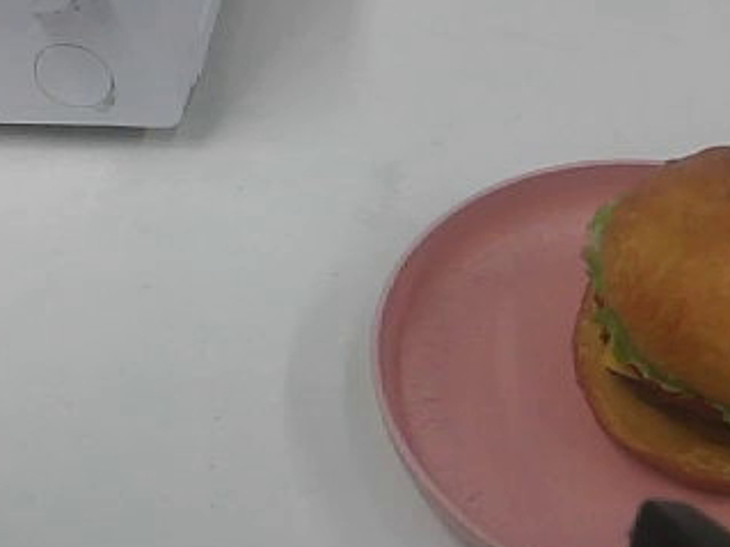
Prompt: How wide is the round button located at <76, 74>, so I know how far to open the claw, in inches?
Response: about 1.3 in

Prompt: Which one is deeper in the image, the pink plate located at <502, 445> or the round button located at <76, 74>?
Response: the round button

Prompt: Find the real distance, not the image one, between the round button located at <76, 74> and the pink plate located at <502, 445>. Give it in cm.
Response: about 24.8 cm

